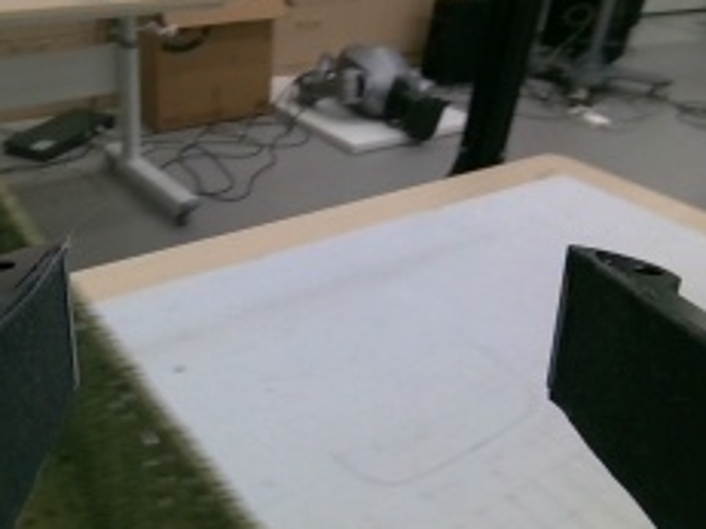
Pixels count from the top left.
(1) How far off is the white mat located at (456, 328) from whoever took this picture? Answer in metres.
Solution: 0.487
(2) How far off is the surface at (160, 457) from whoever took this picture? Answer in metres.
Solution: 0.212
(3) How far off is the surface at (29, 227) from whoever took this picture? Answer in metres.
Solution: 0.300
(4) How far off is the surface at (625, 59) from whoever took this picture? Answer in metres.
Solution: 4.157
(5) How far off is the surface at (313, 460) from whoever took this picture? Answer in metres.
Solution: 0.362
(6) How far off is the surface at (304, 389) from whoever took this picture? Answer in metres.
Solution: 0.409
